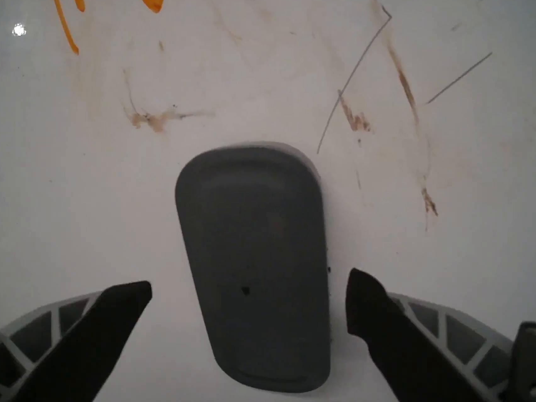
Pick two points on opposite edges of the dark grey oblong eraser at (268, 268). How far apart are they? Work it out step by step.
Real span ≈ 5.8 cm
Edges: (192, 276), (326, 263)
Span in the image = sqrt((326 - 192)^2 + (276 - 263)^2) = 135 px
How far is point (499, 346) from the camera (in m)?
0.061
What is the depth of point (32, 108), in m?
0.152
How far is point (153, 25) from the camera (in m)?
0.119
